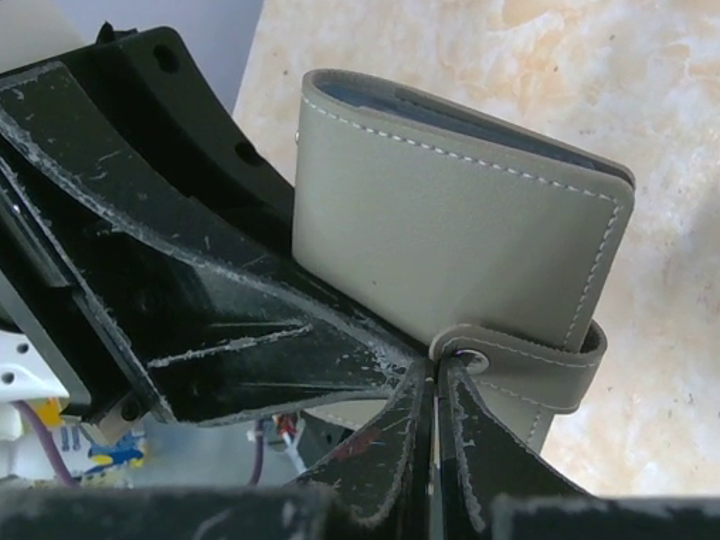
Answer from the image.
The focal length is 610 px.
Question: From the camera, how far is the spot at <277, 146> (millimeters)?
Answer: 561 millimeters

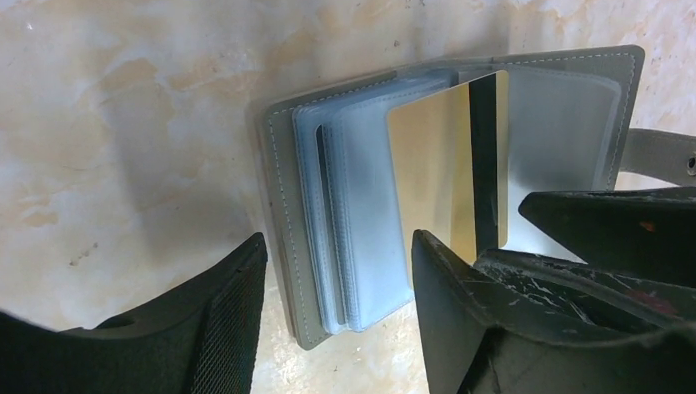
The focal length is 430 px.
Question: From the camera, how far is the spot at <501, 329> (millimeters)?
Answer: 69 millimeters

